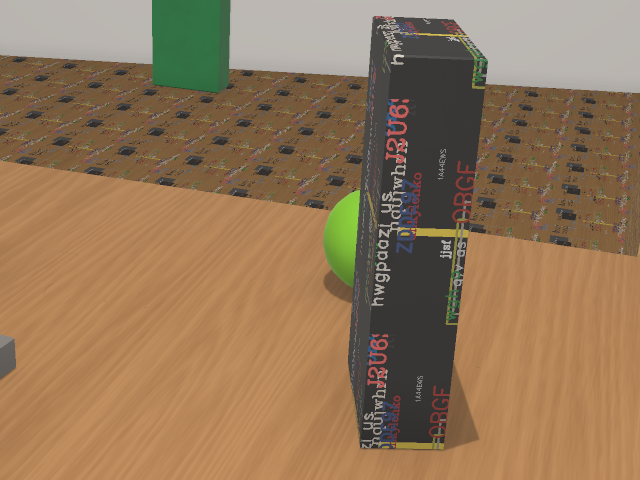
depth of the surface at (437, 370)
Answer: 1.5 ft.
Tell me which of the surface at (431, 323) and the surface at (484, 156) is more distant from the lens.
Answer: It would be the surface at (484, 156).
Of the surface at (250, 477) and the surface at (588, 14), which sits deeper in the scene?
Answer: The surface at (588, 14) is farther.
